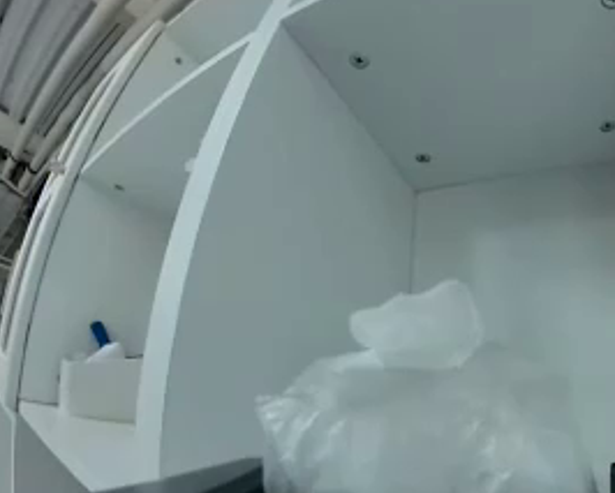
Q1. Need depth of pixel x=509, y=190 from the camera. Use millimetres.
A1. Its depth is about 325 millimetres.

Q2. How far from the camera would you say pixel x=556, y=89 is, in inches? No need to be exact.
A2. 9 inches or so.

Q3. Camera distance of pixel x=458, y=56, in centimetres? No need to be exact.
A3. Maybe 23 centimetres.

